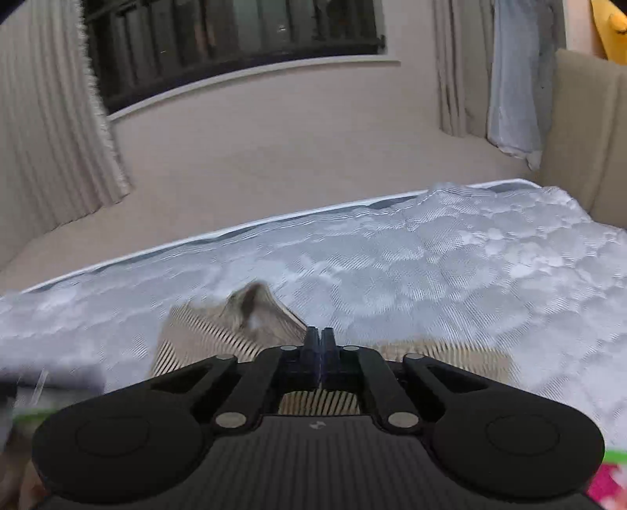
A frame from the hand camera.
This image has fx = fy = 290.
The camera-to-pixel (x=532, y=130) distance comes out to 89.4 cm.
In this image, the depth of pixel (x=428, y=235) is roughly 31.4 cm.
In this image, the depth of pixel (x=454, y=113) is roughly 108.1 cm.
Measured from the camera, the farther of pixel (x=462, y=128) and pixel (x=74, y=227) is pixel (x=462, y=128).
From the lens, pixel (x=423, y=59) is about 99.4 cm away.
